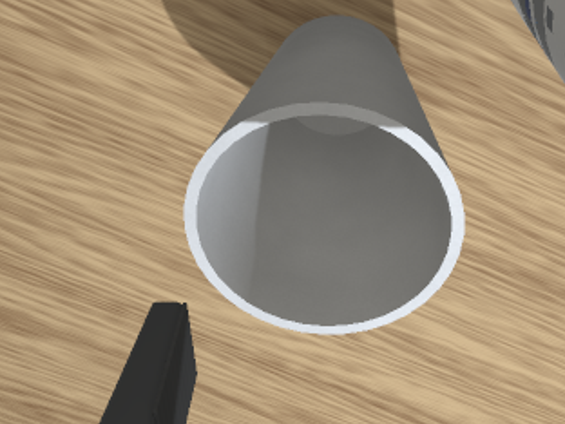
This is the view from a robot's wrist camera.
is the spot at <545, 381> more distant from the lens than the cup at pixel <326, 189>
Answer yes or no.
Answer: Yes
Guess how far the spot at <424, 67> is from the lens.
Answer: 23.3 centimeters
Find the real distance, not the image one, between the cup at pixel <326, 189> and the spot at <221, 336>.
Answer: 12.3 centimeters
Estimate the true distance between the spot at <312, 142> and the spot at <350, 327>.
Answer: 8.6 centimeters
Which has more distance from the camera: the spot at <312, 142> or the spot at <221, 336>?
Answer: The spot at <221, 336>
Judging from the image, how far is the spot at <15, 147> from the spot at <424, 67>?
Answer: 16.4 centimeters
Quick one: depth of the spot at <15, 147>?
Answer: 27.0 centimeters
